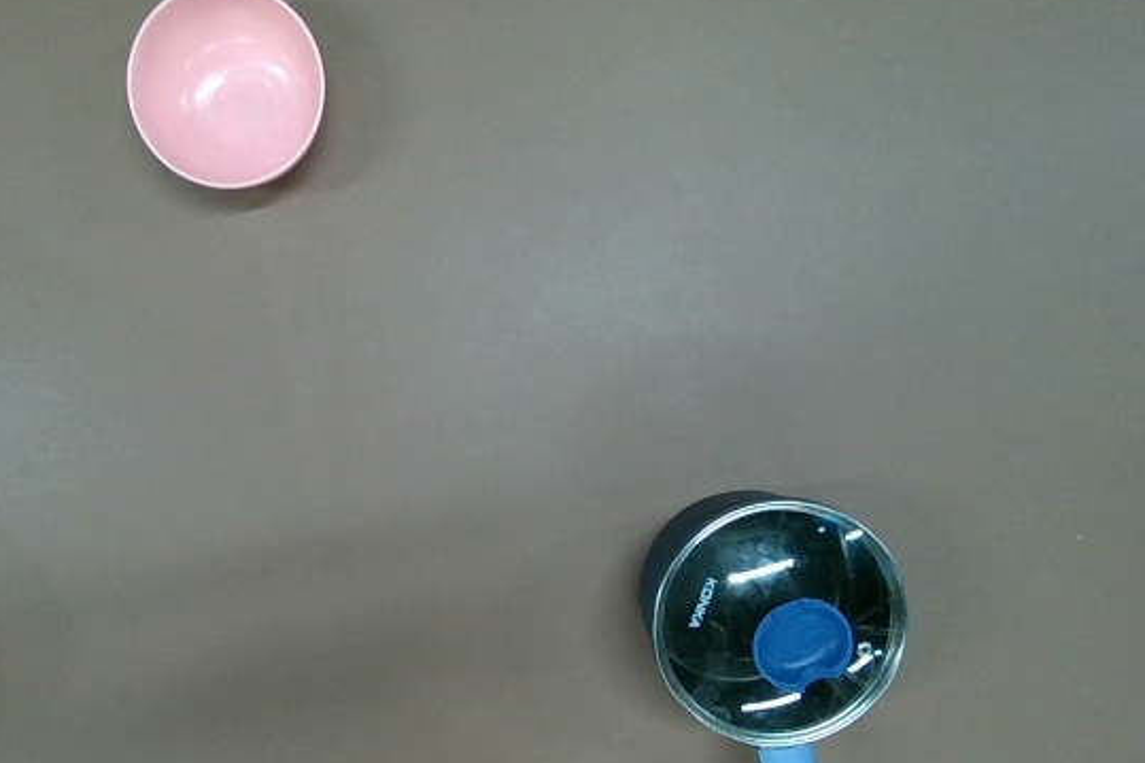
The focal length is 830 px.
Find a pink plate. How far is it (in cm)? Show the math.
Pixel: (226, 69)
Edges: (128, 87), (323, 87)
Size in the image = 323 - 128 = 195 px
True size ≈ 13.6 cm
Distance from the camera = focal length * true size / size in the image = 830 * 13.6 / 195 = 57.9 cm
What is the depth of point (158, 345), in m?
0.64
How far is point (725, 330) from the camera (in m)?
0.62
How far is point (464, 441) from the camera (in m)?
0.63
